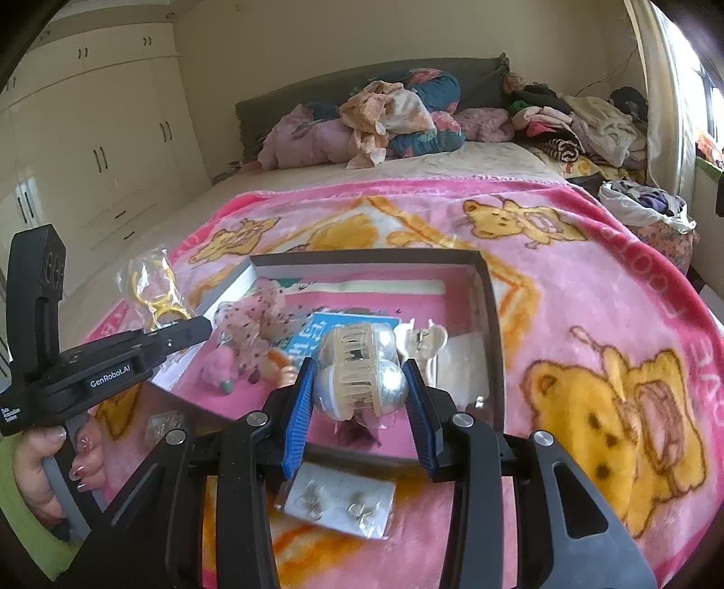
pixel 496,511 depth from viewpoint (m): 0.04
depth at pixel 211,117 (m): 2.02
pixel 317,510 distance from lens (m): 0.13
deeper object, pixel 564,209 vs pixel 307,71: pixel 307,71
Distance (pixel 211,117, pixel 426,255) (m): 2.87
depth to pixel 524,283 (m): 0.27
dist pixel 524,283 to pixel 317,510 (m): 0.29
